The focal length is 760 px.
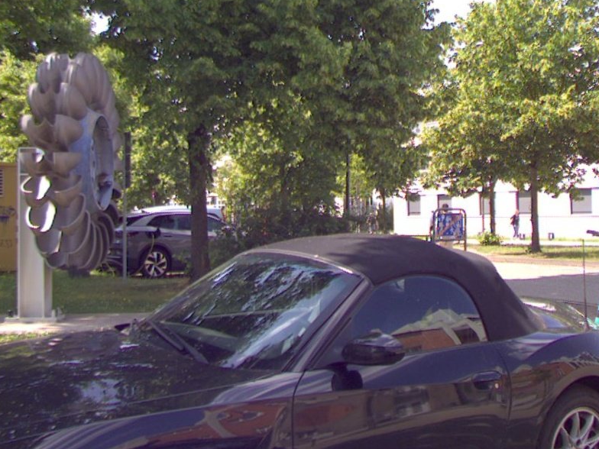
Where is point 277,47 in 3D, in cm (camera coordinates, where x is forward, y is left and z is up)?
(1093, 31, 247)

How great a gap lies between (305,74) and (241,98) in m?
1.52

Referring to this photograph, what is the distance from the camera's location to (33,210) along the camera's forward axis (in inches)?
323

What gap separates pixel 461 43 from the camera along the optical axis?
24.3 metres

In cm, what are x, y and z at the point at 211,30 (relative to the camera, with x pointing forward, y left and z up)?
(1067, 125, 265)

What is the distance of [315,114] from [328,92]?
1.83 meters

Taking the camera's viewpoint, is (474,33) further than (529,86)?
No

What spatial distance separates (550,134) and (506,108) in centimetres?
144

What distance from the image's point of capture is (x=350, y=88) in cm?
1065

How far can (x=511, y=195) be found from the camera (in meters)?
48.3

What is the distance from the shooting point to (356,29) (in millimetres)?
11252

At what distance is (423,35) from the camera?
34.5ft

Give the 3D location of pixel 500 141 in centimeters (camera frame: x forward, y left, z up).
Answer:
(2193, -586, 231)

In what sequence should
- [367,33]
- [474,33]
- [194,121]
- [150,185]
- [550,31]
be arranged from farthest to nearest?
[150,185]
[550,31]
[474,33]
[194,121]
[367,33]

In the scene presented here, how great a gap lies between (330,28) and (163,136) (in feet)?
12.8

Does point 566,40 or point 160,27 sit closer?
point 160,27

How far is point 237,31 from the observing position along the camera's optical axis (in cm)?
1271

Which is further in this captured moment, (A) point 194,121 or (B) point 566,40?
(B) point 566,40

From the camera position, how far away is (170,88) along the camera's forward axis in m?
11.0

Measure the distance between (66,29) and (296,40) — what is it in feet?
69.5

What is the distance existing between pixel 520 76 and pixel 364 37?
12.3 metres

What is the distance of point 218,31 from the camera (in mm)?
11019

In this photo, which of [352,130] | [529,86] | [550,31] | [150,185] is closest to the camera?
[352,130]
